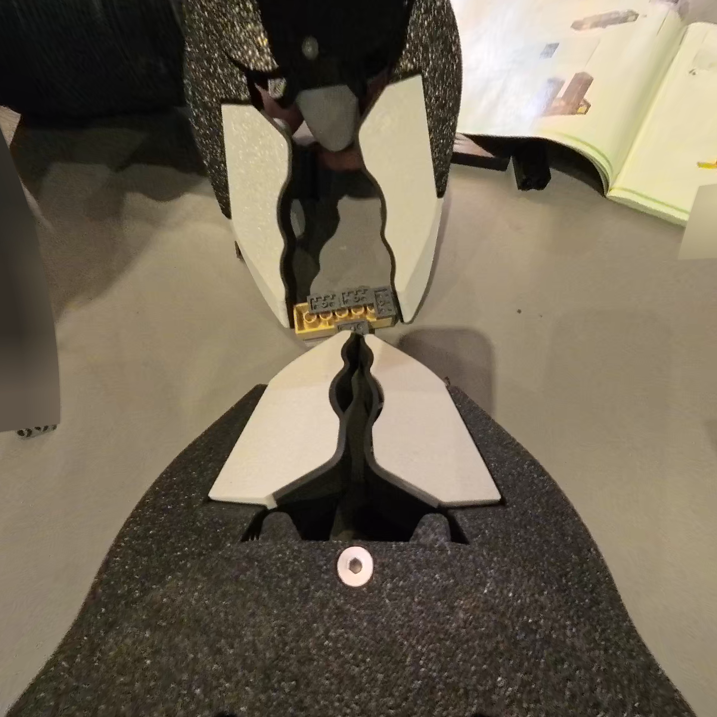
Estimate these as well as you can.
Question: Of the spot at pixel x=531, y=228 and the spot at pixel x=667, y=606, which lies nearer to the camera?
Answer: The spot at pixel x=667, y=606.

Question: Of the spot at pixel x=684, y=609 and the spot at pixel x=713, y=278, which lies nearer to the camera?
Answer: The spot at pixel x=684, y=609.

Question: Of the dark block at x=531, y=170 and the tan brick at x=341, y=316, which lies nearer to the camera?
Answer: The tan brick.

